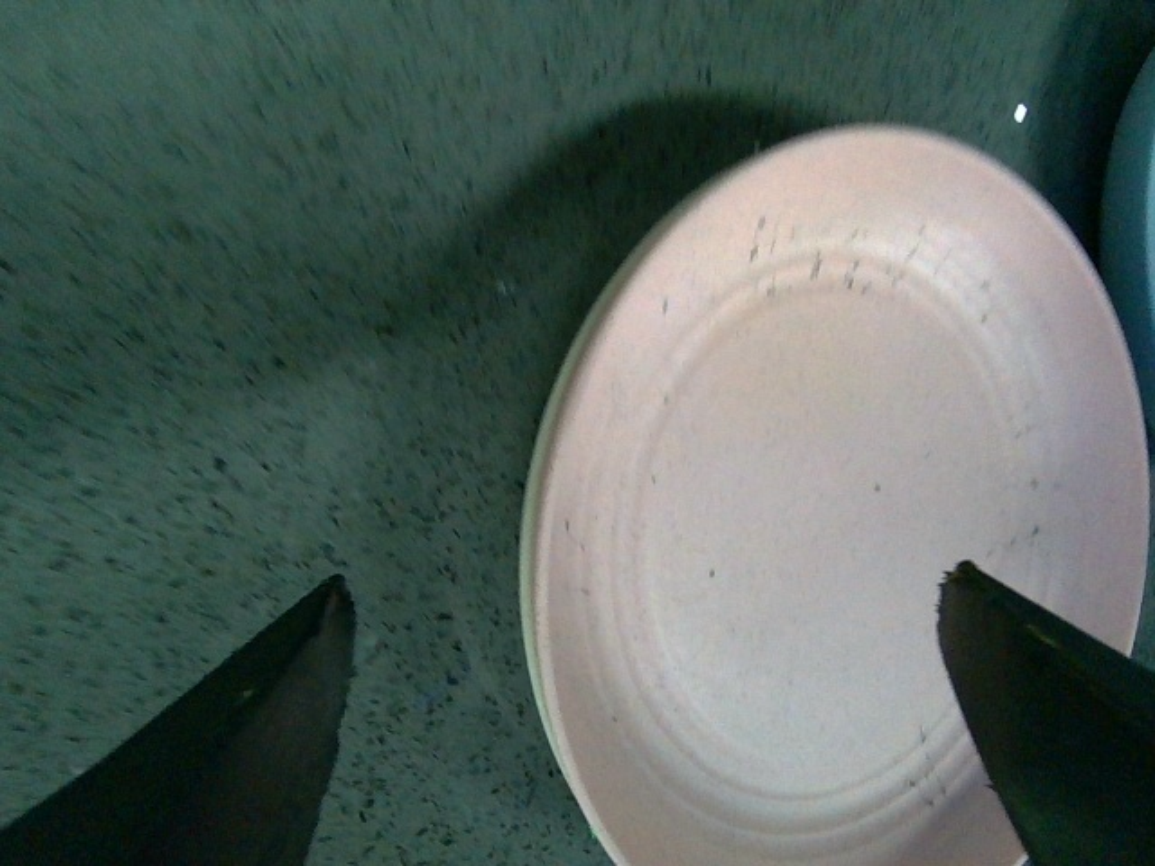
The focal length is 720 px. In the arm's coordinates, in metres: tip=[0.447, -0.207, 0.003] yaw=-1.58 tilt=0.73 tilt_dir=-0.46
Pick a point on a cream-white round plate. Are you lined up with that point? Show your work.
Cream-white round plate: at (536, 542)
Going straight down, the gripper lands at: (518, 571)
Error right in the image ≈ 0.004 m
Error up in the image ≈ 0.006 m
Image right, in the arm's axes = (cos(yaw), sin(yaw)) = (cos(-1.58), sin(-1.58)) = (-0.009, -1.000)
Image up, in the arm's axes = (-sin(yaw), cos(yaw)) = (1.000, -0.009)
Move = error right × image right + error up × image up = 0.004 × (-0.009, -1.000) + 0.006 × (1.000, -0.009) = (0.006, -0.004) m
Target = tip + move = (0.447, -0.207) + (0.006, -0.004) = (0.453, -0.211) m
Length of the move = √(0.006² + (-0.004)²) = 0.007 m
Lined up (within 0.02 m)? 0.007 < 0.02, so yes
